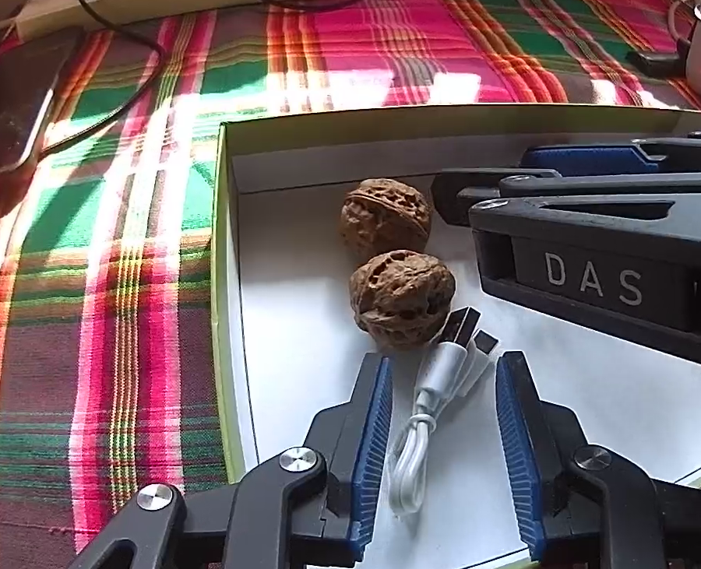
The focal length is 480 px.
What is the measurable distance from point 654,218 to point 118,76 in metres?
0.28

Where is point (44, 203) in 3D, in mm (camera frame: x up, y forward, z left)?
(32, 181, 139)

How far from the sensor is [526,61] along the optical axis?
9.83 inches

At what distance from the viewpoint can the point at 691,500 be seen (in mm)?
60

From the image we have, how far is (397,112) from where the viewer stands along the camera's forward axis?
161 mm

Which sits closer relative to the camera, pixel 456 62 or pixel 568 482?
pixel 568 482

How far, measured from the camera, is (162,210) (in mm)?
179

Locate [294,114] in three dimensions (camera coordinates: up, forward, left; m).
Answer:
(0.057, 0.155, 0.021)

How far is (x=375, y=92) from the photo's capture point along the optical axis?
0.22 metres

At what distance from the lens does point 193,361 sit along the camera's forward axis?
0.15 m

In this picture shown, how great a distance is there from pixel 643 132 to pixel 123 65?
0.947 ft

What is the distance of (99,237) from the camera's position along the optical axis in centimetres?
17.1

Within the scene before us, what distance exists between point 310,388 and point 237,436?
0.04 meters

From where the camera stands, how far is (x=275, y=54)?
242mm

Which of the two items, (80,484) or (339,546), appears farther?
(80,484)

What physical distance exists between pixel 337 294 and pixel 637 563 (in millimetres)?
122

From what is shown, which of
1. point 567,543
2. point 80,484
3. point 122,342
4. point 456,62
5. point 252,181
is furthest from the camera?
point 456,62
